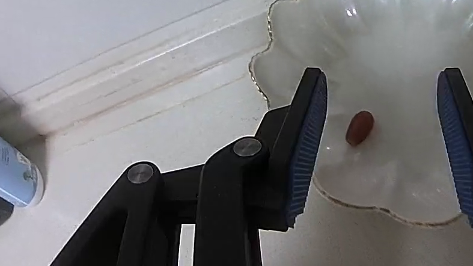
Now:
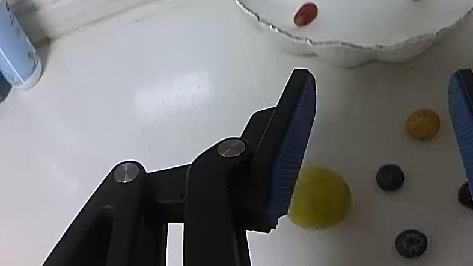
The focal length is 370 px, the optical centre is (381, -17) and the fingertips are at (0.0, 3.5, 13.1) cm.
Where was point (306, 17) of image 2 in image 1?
[361, 132]
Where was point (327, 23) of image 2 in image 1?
[386, 137]
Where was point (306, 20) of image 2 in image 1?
[360, 136]
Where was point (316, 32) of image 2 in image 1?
[374, 150]
